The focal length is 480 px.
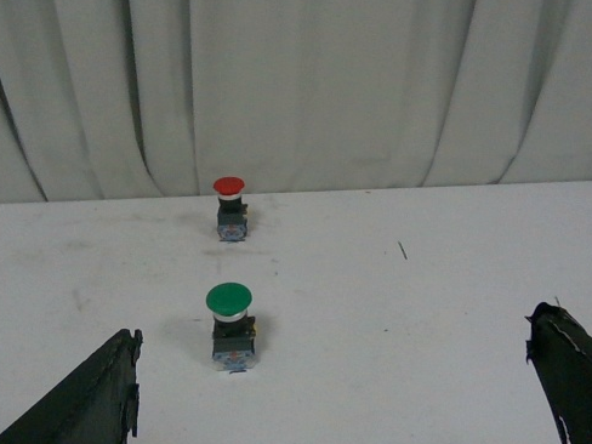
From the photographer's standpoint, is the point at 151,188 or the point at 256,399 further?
the point at 151,188

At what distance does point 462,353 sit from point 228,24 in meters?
0.44

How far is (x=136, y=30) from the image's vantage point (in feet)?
1.82

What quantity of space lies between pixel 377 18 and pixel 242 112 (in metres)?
0.20

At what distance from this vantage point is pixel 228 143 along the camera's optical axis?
65.3 cm

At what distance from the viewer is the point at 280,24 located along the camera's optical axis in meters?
0.57

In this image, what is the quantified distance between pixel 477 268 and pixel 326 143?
254mm

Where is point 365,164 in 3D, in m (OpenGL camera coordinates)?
(0.099, 0.082, -0.694)

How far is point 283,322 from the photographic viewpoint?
48.3 centimetres

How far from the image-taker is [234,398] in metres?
0.40

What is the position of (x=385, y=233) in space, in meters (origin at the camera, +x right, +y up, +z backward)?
(0.113, -0.015, -0.622)

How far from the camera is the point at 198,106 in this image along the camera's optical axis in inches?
24.13

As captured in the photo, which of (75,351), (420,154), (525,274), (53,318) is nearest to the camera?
(75,351)

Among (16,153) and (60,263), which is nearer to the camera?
(60,263)

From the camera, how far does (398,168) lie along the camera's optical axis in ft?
2.30

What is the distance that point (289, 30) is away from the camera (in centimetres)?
57.3

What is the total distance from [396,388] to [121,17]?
0.50 meters

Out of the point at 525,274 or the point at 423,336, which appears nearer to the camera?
the point at 423,336

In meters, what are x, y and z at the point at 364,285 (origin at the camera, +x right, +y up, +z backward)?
(0.075, -0.070, -0.533)

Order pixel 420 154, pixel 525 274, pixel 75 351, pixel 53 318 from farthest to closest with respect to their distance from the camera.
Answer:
pixel 420 154 > pixel 525 274 > pixel 53 318 > pixel 75 351

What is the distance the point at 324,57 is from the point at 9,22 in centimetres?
37.4

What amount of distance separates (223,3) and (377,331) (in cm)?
39.9

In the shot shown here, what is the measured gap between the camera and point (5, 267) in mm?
564
